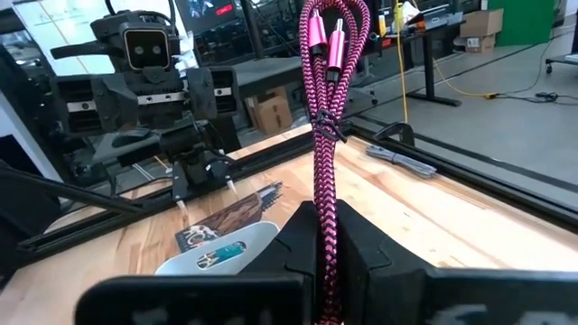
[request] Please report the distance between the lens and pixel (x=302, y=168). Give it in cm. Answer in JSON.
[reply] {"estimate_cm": 62.3}
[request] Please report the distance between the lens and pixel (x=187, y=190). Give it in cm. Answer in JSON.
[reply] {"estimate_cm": 61.2}
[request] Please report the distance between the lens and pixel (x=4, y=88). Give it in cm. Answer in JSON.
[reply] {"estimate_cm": 263.5}
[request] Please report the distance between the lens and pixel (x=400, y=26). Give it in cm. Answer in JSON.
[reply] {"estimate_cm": 268.4}
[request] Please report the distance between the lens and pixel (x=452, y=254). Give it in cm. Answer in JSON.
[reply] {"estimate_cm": 34.0}
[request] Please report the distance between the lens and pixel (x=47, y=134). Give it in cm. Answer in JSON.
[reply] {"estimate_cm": 298.4}
